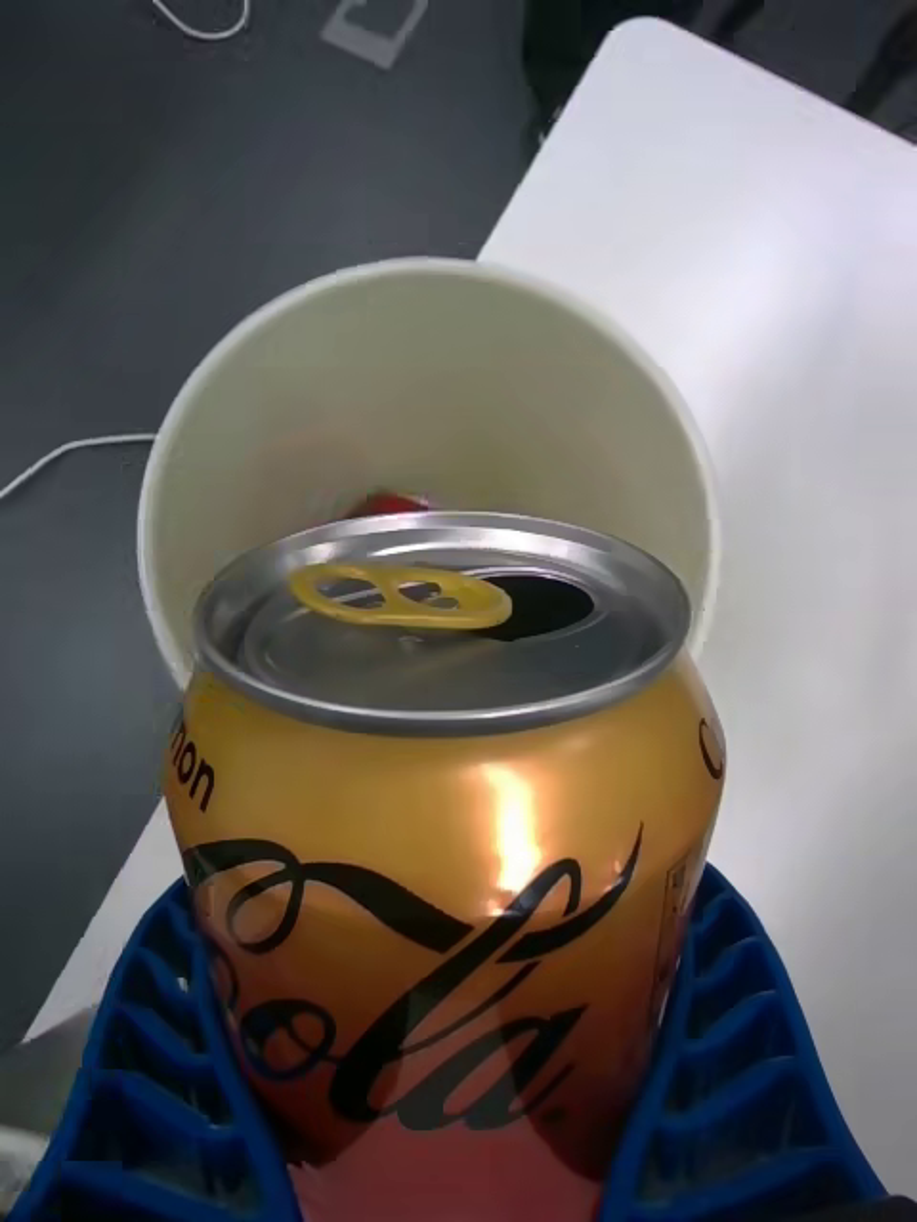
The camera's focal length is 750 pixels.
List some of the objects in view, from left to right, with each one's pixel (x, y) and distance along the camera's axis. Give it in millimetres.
- white cable: [161, 6], 1465 mm
- red object: [381, 503], 450 mm
- white bucket: [453, 384], 353 mm

